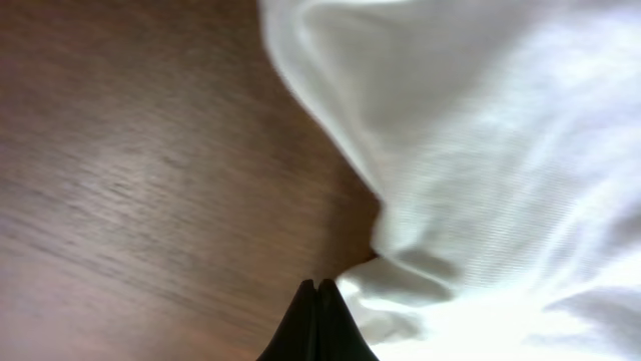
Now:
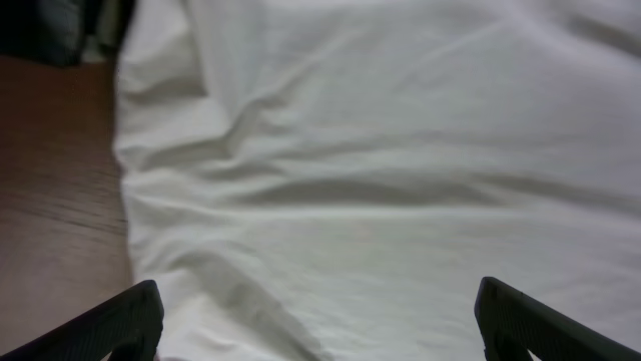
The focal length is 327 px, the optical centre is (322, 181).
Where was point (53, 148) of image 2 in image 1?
[3, 135]
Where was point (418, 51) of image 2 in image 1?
out of view
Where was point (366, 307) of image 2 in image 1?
out of view
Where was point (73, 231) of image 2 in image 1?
[38, 255]
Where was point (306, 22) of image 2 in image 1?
out of view
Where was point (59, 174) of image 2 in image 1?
[15, 176]
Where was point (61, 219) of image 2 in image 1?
[21, 237]
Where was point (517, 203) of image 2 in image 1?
out of view
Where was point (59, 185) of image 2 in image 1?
[16, 190]
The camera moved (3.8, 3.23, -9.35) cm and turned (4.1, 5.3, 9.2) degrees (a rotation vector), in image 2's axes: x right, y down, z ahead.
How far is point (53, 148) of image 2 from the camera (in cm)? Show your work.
Same point in image 1: (3, 135)
Lens distortion: small
Corrected for the turn = (3, 135) rotated by (-4.1, -5.3, -9.2) degrees = (-63, 214)
Disparity in x = -63 - 53 = -116 px
Pixels from centre = -63 - 322 = -385 px
Depth = (focal length · move right - pixels from centre · move ahead) / disparity = (327 · 3.8 - (-385) · (-9.35)) / (-116) = (1242.6 - 3599.75) / (-116) = -2357.15 / (-116) = 20.3 cm
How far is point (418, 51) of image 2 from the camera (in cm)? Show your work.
Same point in image 1: out of view, so can't triangulate
Depth ≈ 18.1 cm
